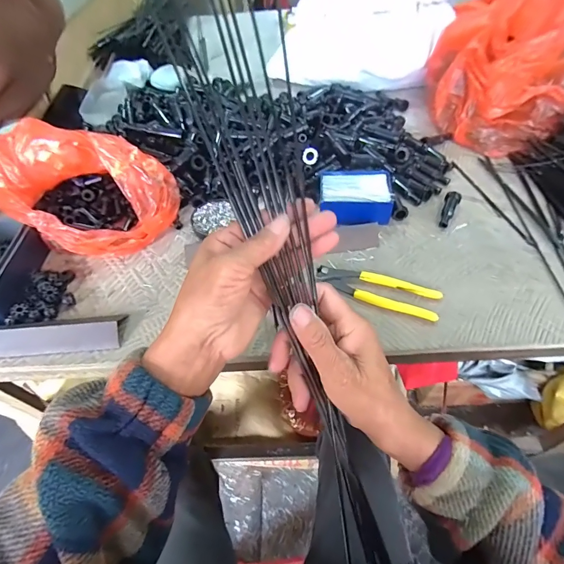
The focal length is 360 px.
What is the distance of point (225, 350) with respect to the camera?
24.3cm

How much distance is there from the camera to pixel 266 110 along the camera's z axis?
687 millimetres

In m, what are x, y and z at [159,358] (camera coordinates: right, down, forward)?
(-0.077, 0.048, 0.229)

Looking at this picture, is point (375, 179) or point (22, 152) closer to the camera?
point (22, 152)

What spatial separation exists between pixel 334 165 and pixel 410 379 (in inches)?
21.43

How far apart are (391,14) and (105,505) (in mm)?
945

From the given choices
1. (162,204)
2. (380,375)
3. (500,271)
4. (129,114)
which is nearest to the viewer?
(380,375)

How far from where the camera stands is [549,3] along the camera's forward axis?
643 mm

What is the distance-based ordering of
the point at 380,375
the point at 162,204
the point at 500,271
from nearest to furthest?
1. the point at 380,375
2. the point at 500,271
3. the point at 162,204

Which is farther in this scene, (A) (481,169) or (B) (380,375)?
(A) (481,169)

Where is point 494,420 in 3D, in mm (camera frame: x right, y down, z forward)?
(675, 440, 1154)

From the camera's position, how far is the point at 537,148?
660mm

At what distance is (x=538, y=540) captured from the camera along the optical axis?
0.240 metres

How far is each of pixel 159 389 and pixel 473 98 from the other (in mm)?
752

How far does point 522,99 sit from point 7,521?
856 millimetres

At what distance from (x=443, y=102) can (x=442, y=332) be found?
507 mm

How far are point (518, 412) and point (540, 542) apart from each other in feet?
3.589

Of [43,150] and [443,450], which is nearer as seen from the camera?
[443,450]

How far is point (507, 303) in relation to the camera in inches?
18.43

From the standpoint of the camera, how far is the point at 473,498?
0.246 m

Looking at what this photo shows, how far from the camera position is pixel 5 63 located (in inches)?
23.30

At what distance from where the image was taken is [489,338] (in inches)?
17.30

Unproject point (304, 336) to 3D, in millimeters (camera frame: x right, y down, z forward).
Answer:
(15, 37, 250)
